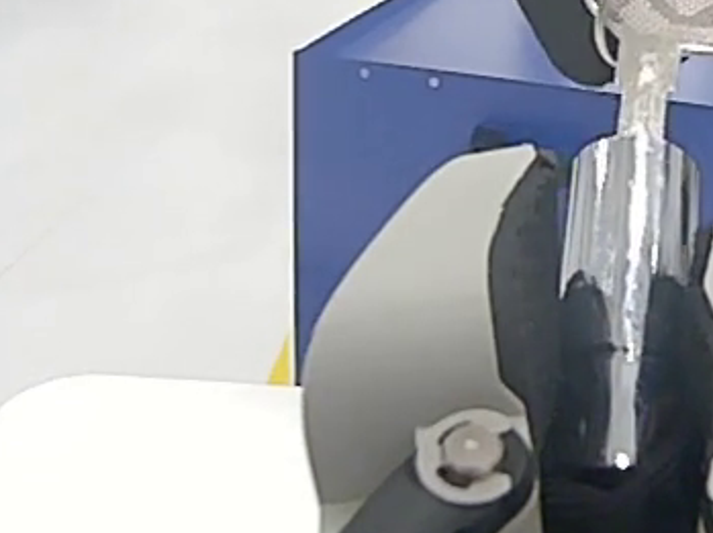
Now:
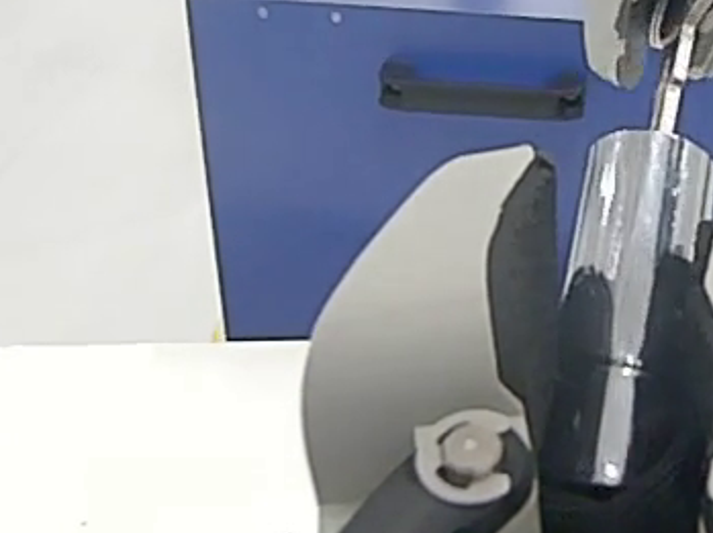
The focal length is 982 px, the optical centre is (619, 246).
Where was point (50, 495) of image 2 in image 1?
[125, 521]
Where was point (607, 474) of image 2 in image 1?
moved
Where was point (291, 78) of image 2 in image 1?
[385, 136]
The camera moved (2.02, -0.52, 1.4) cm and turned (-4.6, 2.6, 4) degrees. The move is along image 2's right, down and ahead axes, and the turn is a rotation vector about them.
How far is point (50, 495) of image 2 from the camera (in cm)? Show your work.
Match in image 1: (125, 521)
Lens distortion: too large to triangulate
Estimated depth ≈ 52.3 cm
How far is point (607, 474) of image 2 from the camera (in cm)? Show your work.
Match in image 1: it moved, so can't triangulate
Estimated depth ≈ 11.1 cm
